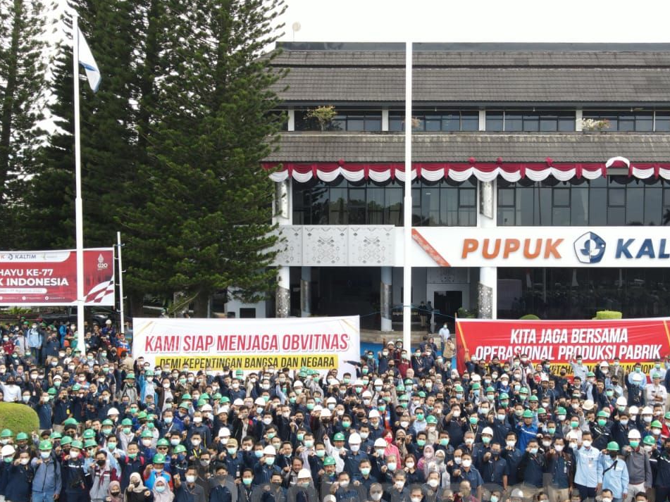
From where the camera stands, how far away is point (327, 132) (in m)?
30.0

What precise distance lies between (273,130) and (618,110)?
509 inches

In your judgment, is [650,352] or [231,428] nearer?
[231,428]

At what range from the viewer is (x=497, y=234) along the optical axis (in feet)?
92.7

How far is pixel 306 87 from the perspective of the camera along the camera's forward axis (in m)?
31.4

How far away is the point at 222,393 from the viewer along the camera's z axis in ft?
52.8

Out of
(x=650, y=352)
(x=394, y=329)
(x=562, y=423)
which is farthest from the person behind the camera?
(x=394, y=329)

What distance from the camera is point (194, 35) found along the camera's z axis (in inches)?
1046

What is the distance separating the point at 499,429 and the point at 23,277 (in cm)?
1407

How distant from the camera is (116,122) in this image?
28.3 m

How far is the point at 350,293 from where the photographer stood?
31985 millimetres

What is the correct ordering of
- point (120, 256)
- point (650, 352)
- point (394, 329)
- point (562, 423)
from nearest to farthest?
point (562, 423), point (650, 352), point (120, 256), point (394, 329)

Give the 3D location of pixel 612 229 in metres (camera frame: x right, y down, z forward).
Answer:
(9.21, -0.71, 27.78)

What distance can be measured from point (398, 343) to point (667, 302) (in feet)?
37.2

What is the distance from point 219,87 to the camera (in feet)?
87.0

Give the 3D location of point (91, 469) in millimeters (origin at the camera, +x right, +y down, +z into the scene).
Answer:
(-3238, 2919, 11576)

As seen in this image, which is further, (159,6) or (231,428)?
(159,6)

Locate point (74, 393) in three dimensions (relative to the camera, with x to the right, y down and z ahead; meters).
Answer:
(-4.62, 2.56, 15.53)

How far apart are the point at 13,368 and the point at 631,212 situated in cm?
2028

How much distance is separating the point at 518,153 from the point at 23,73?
17.6 meters

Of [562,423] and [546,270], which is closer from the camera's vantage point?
[562,423]

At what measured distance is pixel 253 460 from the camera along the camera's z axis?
11.9m

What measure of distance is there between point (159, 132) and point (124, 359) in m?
8.73
